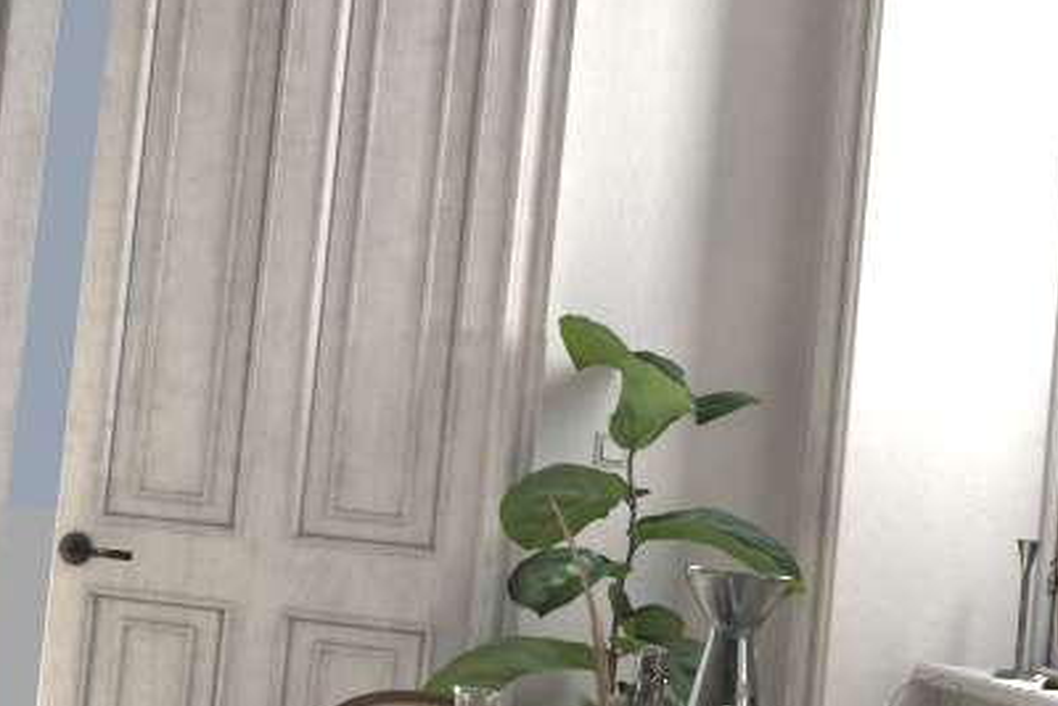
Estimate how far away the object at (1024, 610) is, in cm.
496.7
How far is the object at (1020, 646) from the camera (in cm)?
484.4
